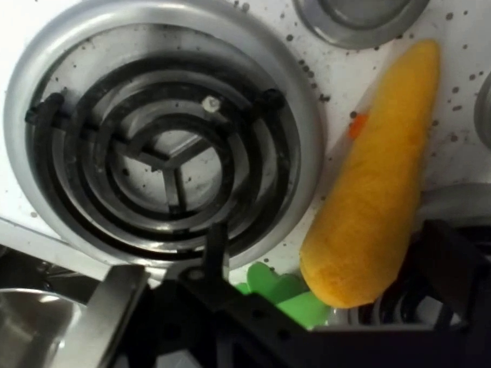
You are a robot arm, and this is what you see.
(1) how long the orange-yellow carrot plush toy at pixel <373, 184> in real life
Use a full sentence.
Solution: The true length of the orange-yellow carrot plush toy at pixel <373, 184>, not its pixel size, is 4.5 in.
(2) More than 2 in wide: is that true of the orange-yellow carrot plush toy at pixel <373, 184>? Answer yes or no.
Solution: No
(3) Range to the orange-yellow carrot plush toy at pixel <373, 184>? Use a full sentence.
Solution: The depth of the orange-yellow carrot plush toy at pixel <373, 184> is 6.2 in.
